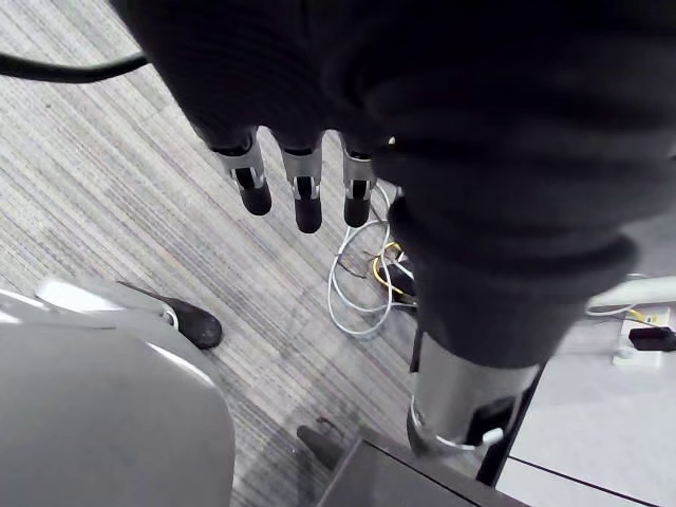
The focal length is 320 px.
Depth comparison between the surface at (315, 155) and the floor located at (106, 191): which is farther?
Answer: the floor located at (106, 191)
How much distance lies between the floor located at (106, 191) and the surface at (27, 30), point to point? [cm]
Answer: 30.5 cm
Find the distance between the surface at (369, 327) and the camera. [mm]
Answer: 697 mm
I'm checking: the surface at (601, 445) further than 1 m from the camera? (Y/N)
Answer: N
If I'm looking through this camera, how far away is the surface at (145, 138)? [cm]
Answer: 57.0 cm
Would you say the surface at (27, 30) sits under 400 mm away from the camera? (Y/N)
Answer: N
